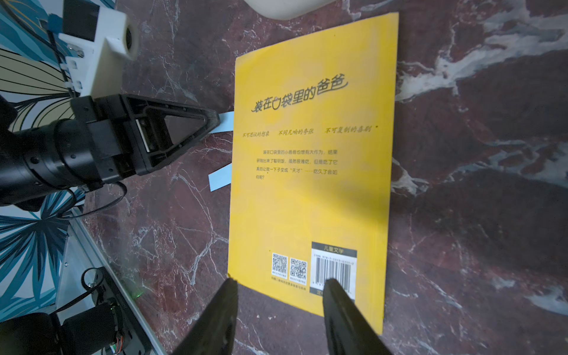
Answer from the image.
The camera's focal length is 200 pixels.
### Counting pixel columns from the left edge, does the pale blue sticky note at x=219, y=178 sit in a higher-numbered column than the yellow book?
no

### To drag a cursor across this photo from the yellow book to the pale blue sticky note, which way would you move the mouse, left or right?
left

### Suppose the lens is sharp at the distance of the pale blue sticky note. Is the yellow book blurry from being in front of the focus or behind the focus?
in front of the focus

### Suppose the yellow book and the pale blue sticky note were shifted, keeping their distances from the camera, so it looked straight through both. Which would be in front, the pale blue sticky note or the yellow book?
the yellow book

